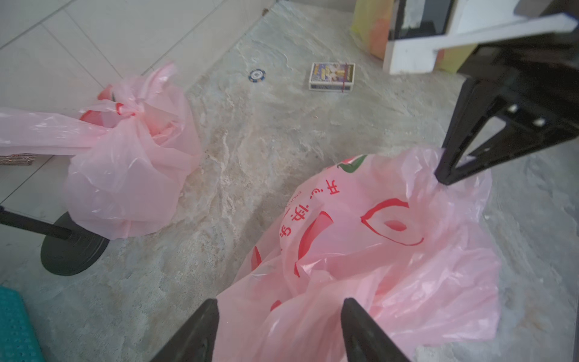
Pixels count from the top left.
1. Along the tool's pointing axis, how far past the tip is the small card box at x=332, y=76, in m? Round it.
Around 0.41 metres.
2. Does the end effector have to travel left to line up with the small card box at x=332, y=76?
No.
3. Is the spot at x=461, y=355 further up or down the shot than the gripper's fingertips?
Down.
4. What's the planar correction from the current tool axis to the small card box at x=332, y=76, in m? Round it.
Right by 0.11 metres / up by 0.09 metres.
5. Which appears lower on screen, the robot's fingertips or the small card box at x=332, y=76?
The robot's fingertips.
